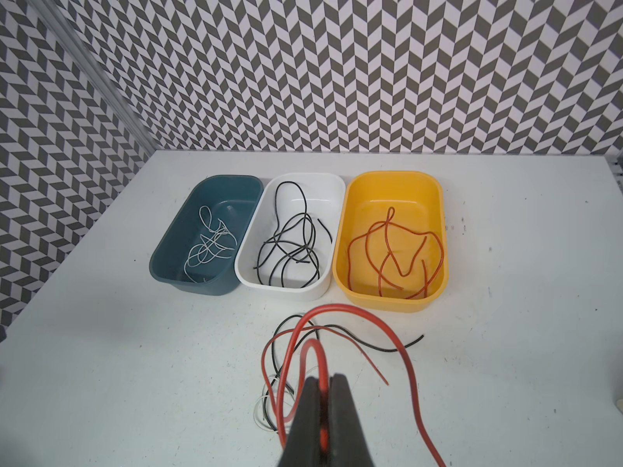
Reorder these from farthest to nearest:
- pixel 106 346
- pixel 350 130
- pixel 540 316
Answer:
pixel 350 130, pixel 106 346, pixel 540 316

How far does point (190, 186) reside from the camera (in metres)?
0.71

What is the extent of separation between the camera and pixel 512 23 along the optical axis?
0.41 meters

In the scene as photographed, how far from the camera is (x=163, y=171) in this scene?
0.79 metres

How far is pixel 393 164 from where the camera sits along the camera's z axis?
0.61 metres

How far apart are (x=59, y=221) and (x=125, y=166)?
8.56 inches

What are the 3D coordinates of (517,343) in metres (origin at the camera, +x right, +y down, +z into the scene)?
(0.268, 0.135, 0.336)

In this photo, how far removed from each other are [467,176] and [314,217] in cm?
32.2

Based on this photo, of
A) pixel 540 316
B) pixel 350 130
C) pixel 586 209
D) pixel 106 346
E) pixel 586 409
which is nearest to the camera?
pixel 586 409

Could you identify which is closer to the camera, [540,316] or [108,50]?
[540,316]

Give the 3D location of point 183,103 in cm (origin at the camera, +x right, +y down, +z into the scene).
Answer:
(-33.1, -31.7, 68.7)

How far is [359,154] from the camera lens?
2.158 ft

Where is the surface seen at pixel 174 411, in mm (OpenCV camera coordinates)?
(-211, 257, 397)

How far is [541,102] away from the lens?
0.48 meters

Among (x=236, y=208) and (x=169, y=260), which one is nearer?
(x=169, y=260)

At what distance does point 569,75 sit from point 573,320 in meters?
0.39

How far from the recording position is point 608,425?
26.5cm

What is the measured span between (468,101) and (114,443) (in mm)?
814

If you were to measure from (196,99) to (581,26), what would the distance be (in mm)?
746

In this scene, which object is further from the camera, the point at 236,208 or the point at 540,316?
the point at 236,208

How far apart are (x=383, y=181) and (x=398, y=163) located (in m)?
0.13

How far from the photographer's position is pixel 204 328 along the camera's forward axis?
0.47 m

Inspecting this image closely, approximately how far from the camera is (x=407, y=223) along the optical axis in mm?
499
